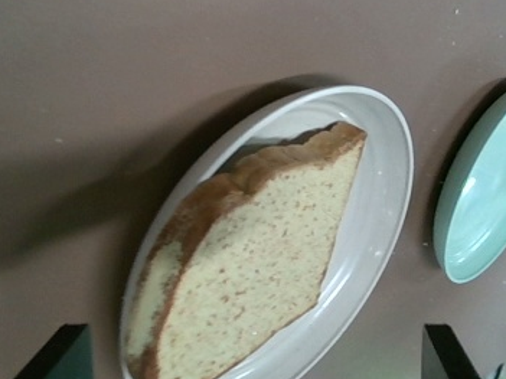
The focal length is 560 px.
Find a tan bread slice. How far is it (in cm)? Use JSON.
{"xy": [237, 265], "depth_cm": 23.3}
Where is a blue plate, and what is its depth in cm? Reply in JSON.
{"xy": [499, 169], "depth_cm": 53.8}
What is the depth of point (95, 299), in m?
0.24
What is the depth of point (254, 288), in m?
0.25
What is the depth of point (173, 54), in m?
0.22
